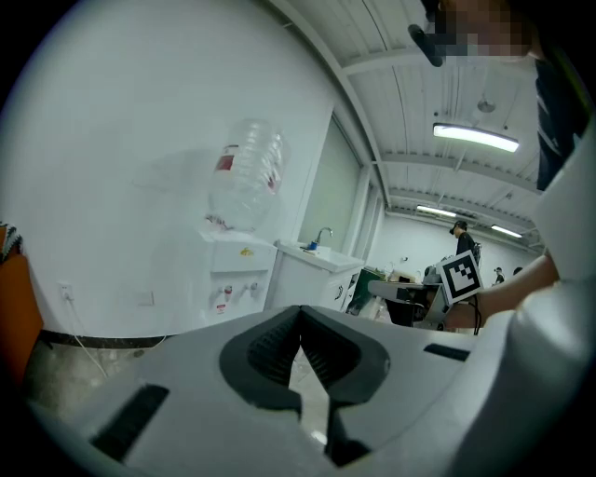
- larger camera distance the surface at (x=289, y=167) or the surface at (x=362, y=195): The surface at (x=362, y=195).
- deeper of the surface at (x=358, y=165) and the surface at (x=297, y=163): The surface at (x=358, y=165).
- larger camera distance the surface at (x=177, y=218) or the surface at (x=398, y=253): The surface at (x=398, y=253).
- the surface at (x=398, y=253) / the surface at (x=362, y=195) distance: 329.1 cm.
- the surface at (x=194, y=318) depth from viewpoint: 41.8 cm.
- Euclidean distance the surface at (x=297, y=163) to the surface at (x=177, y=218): 93.8 cm.
